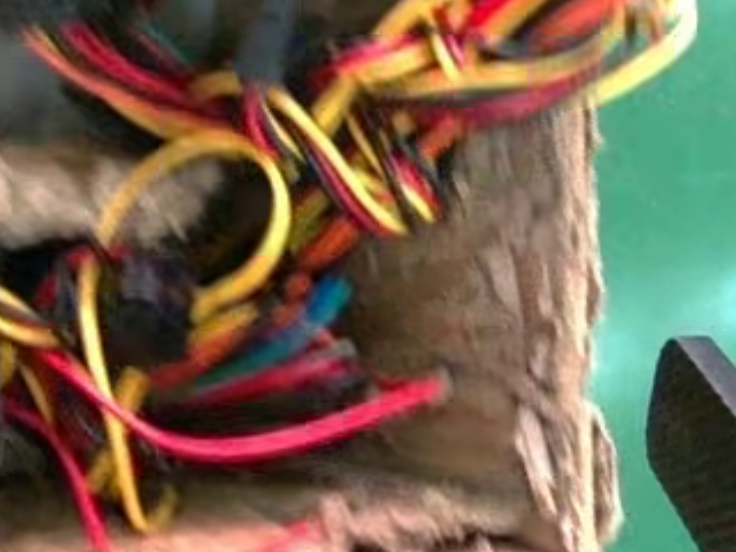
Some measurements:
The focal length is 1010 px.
how far away is point (461, 426) from the camera in this shot
Give it in m.
0.187 metres
What is the true 3D distance from point (440, 129) to point (162, 171)? Give it in m.
0.047 metres
For this image, determine the depth of point (709, 426). Give it in m.
0.135 metres
How far is point (711, 431) from where the picture was taken? Give it in m.
0.134 metres
Give the 3D distance separating point (709, 426) and point (461, 426). Give it in m.
0.059 metres
Tell me how far into the scene point (431, 100) sits, measured from the camera. Give it in m.
0.161 metres
How far are point (711, 431) and point (431, 100) from each other? Give it in m.
0.065 metres
